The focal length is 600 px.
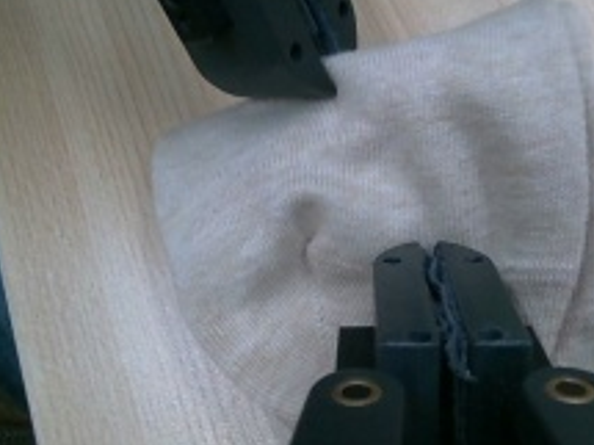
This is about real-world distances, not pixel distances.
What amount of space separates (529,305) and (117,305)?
0.090m

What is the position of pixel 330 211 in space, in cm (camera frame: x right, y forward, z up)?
(0.6, 10.1, 0.2)

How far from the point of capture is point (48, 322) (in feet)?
0.464

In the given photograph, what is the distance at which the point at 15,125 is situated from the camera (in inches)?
6.45

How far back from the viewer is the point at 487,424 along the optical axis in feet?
0.209

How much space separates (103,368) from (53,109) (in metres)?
0.070

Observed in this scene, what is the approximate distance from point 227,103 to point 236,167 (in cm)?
5.0

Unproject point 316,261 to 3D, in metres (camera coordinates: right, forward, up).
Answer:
(0.004, 0.103, -0.007)

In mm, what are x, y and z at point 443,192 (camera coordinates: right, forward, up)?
(23, 92, 5)

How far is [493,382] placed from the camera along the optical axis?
6.3 cm

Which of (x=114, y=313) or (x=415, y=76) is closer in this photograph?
(x=415, y=76)

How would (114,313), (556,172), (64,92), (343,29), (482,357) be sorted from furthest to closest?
1. (64,92)
2. (114,313)
3. (343,29)
4. (556,172)
5. (482,357)

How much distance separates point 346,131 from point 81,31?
0.094 meters

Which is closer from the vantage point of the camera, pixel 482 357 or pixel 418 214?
pixel 482 357

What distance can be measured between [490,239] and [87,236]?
0.097 metres

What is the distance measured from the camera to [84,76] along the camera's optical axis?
165 mm

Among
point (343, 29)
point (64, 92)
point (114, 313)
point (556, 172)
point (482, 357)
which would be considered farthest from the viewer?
point (64, 92)

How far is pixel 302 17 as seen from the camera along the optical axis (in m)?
0.101

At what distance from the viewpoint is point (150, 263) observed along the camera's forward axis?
142mm

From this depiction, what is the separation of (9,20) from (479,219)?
146 mm

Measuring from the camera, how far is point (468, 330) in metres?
0.065

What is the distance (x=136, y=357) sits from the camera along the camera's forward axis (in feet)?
0.439

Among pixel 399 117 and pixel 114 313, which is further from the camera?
pixel 114 313
